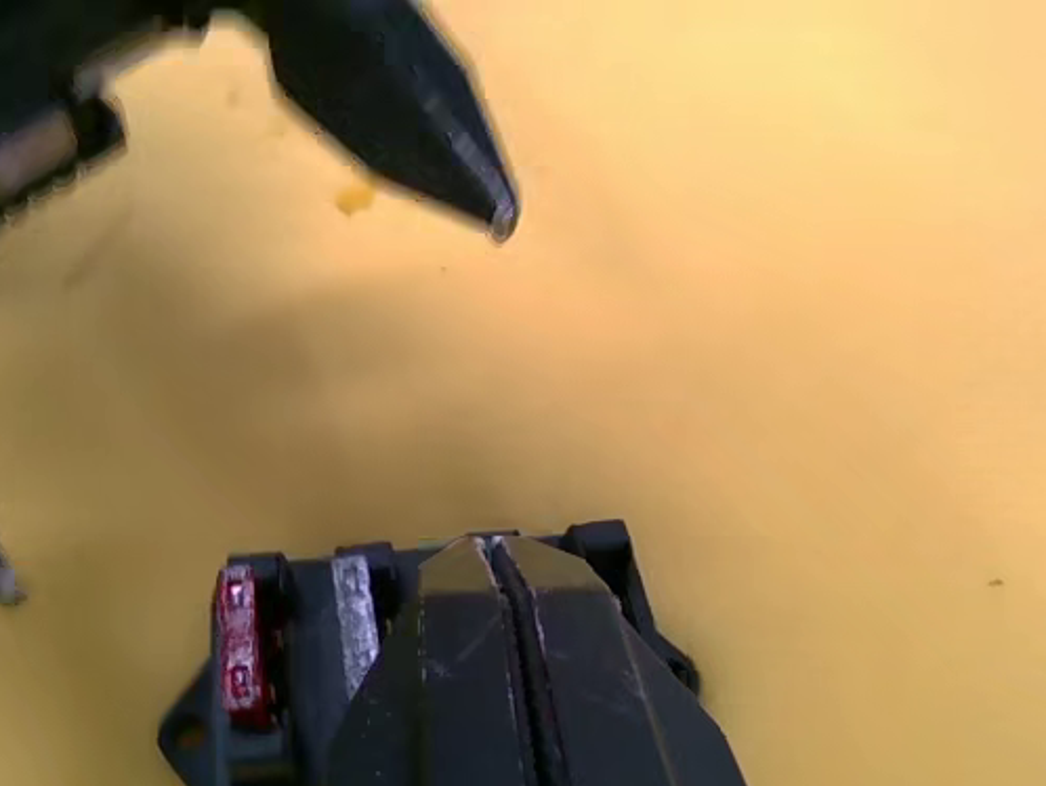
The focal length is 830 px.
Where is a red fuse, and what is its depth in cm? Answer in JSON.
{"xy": [238, 618], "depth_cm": 11.4}
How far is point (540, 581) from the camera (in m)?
0.078
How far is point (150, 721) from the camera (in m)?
0.128
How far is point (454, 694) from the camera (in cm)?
6.4
